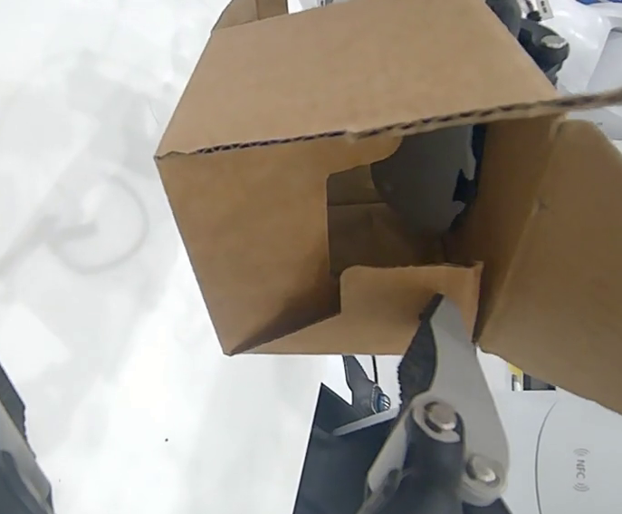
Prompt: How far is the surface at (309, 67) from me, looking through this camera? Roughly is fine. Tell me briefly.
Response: Relative to the camera, the surface at (309, 67) sits at a depth of 0.11 metres.

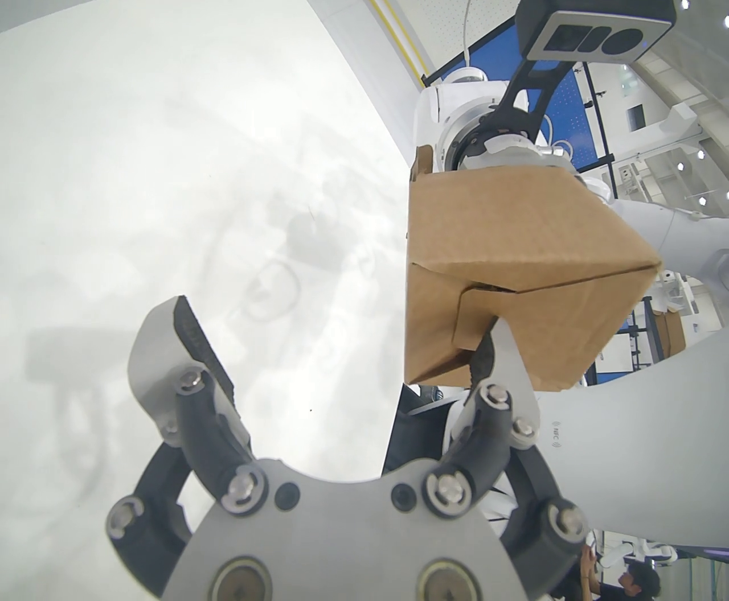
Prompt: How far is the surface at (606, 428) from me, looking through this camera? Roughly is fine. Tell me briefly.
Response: Relative to the camera, the surface at (606, 428) sits at a depth of 0.35 metres.

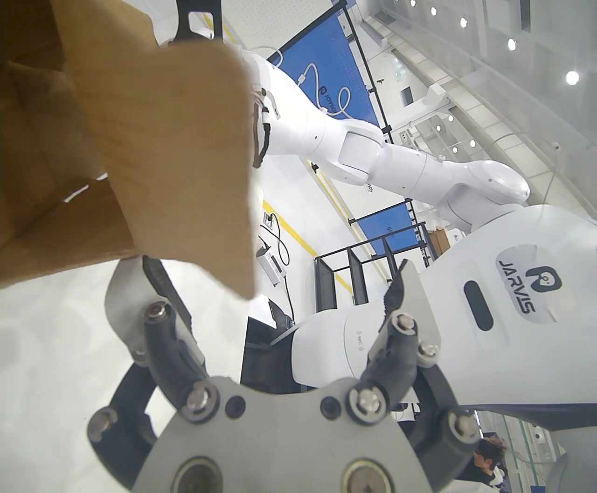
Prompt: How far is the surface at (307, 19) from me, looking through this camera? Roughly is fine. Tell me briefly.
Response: Relative to the camera, the surface at (307, 19) sits at a depth of 2.09 metres.

